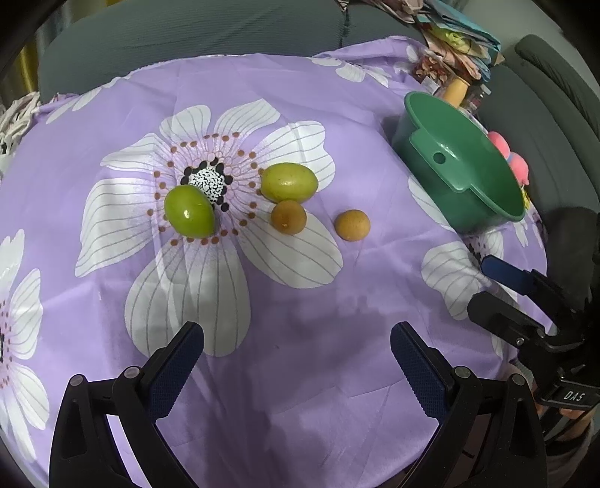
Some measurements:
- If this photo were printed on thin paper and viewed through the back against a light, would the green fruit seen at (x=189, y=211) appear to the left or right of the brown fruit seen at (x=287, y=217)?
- Right
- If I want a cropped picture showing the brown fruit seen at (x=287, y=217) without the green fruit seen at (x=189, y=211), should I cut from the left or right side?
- Left
